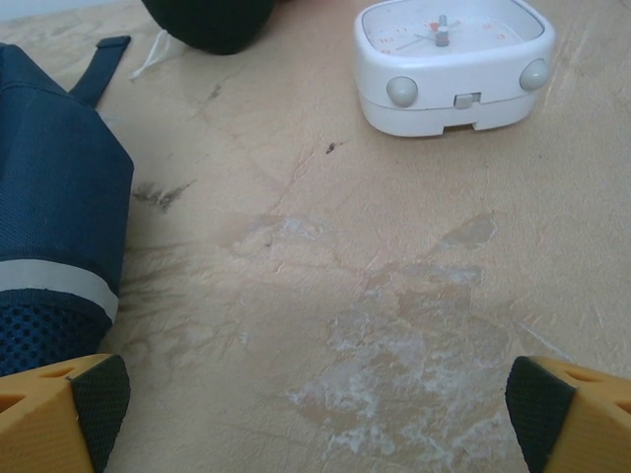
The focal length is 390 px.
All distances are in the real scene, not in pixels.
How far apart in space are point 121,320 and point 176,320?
0.085ft

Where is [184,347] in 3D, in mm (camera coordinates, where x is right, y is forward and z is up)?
(-52, 158, -46)

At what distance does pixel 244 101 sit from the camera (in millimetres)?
250

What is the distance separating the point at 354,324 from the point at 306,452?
48 mm

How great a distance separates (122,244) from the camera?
164 mm

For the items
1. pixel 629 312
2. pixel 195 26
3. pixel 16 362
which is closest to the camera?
pixel 16 362

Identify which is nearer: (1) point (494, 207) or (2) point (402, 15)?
(1) point (494, 207)

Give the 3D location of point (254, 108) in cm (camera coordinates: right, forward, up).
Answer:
(-3.7, 24.5, 7.9)

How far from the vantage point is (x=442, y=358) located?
0.466 ft

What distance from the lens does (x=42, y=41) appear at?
345 mm

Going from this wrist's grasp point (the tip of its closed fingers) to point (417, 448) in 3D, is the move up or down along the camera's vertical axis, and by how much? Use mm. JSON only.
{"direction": "down", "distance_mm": 37}

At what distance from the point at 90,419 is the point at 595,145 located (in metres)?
0.232

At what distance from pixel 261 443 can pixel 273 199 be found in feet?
0.365

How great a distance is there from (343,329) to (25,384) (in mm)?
104

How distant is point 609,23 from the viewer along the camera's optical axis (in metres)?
0.246

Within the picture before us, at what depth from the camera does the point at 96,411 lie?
8.3 centimetres

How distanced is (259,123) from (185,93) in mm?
70

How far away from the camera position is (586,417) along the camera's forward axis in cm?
6.8

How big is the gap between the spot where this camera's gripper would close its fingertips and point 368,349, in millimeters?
58

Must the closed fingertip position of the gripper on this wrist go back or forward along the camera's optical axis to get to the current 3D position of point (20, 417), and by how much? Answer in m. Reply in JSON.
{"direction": "back", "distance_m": 0.030}

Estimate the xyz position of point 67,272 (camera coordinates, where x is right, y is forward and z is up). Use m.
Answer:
(-0.083, 0.130, -0.013)

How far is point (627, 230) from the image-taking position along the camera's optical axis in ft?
0.530

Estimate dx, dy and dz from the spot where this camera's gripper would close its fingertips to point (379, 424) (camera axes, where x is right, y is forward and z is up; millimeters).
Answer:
(22, 38, -31)

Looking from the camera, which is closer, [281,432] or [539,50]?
[281,432]

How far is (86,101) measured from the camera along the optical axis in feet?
0.904

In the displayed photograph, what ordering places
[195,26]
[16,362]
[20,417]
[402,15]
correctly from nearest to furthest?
1. [20,417]
2. [16,362]
3. [402,15]
4. [195,26]

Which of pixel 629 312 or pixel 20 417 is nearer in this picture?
pixel 20 417
